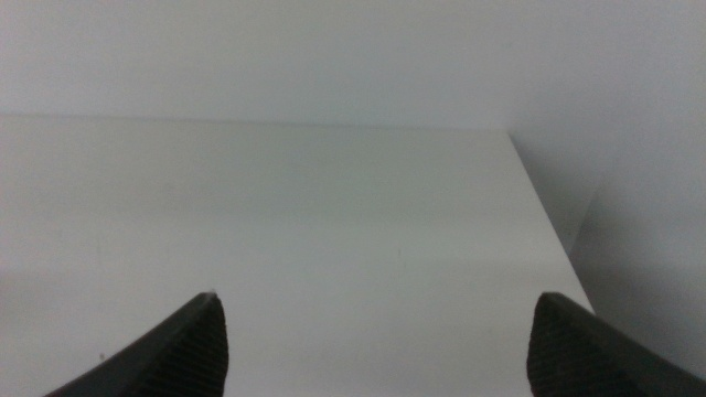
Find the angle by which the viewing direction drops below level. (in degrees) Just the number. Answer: 36
